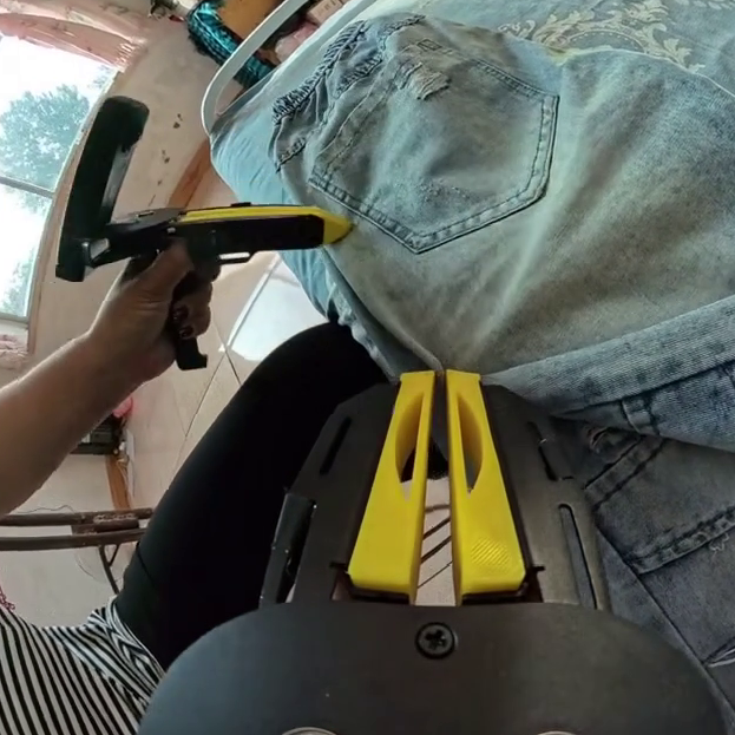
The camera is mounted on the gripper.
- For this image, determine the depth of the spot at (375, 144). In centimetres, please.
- Maybe 22.6 centimetres.
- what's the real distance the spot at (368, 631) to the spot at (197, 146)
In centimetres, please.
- Approximately 313.9 centimetres.
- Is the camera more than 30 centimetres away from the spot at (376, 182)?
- No.
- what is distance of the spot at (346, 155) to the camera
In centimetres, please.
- Roughly 23.9 centimetres.
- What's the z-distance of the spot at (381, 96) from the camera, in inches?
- Estimated at 8.9 inches.
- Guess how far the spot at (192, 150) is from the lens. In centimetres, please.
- Looks like 219.4 centimetres.
